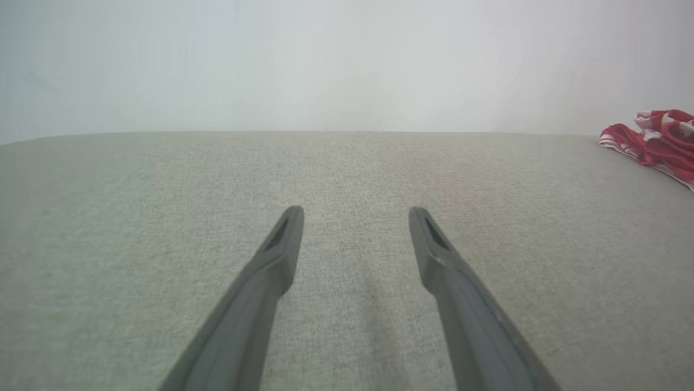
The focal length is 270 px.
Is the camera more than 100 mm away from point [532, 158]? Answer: Yes
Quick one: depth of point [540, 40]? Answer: 511 mm
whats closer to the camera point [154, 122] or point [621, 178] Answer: Point [621, 178]
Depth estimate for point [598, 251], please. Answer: 191 mm
